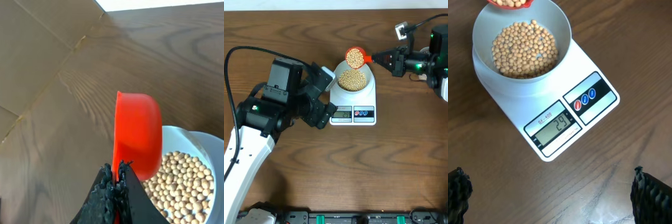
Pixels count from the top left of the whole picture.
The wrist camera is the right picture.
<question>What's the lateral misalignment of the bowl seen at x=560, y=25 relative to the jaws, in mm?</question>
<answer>It comes to 10 millimetres to the right.</answer>
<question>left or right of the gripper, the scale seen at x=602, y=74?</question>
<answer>Right, that's it.</answer>
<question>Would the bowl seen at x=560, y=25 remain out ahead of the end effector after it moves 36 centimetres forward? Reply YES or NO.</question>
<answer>NO</answer>
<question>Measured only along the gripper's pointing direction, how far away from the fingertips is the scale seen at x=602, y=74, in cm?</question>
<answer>23.4 centimetres.</answer>
